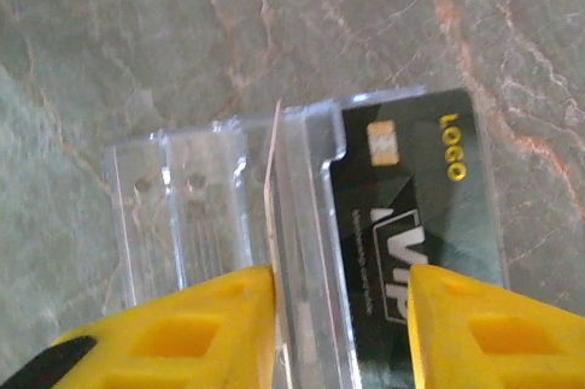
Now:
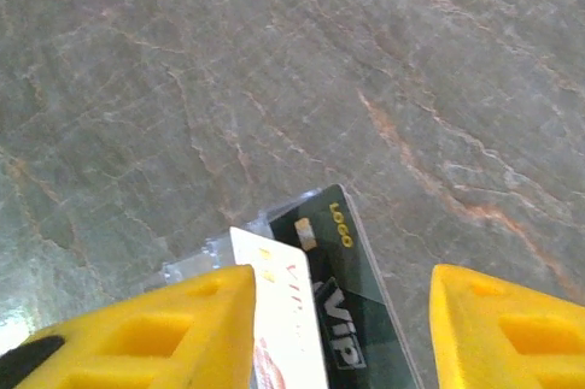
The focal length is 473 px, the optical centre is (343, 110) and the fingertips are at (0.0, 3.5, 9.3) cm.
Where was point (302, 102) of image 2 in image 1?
out of view
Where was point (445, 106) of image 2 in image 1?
[523, 11]
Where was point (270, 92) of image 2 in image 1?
out of view
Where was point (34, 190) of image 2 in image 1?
out of view
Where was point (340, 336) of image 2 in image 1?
[402, 283]
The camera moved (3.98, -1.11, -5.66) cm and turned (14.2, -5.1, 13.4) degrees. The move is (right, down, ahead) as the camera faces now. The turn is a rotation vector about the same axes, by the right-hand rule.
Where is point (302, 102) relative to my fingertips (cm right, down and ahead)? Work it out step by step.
Match in image 1: out of view, so can't triangulate
Depth by eye ~ 28.4 cm
Right of the camera = (x - centre x) * depth / focal length = (302 - 343) * 28.4 / 473 = -2.5 cm
Down from the camera = (y - centre y) * depth / focal length = (102 - 110) * 28.4 / 473 = -0.5 cm
Offset = (right, down, depth) - fingertips = (-2.5, -0.5, 28.4) - (0.0, 3.5, 9.3) = (-2.5, -4.0, 19.1) cm
Between the fingers? no
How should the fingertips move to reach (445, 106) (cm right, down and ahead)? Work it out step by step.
Match in image 1: (523, 11)
Lens distortion: small
Without the rotation = (523, 11) rotated by (-14.2, 5.1, -13.4) degrees = (551, 83)
Parallax in x = 551 - 445 = 106 px
Pixels from centre = 551 - 343 = 208 px
Depth = (focal length * move right - pixels from centre * move ahead) / parallax = (473 * 3.98 - 208 * (-5.66)) / 106 = (1882.54 - (-1177.28)) / 106 = 3059.82 / 106 = 28.9 cm
Right of the camera = (x - centre x) * depth / focal length = (445 - 343) * 28.9 / 473 = 6.2 cm
Down from the camera = (y - centre y) * depth / focal length = (106 - 110) * 28.9 / 473 = -0.2 cm
Offset = (right, down, depth) - fingertips = (6.2, -0.2, 28.9) - (0.0, 3.5, 9.3) = (6.2, -3.7, 19.6) cm
Between the fingers? no
